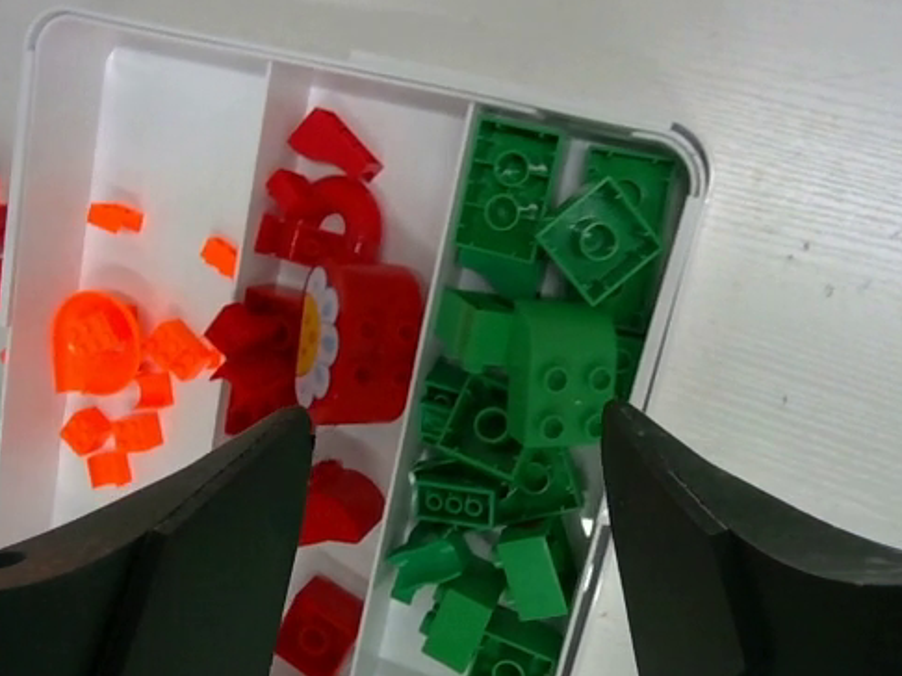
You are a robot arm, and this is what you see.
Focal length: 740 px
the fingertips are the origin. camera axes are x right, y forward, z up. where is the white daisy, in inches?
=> (-2.2, 4.9, 0.7)
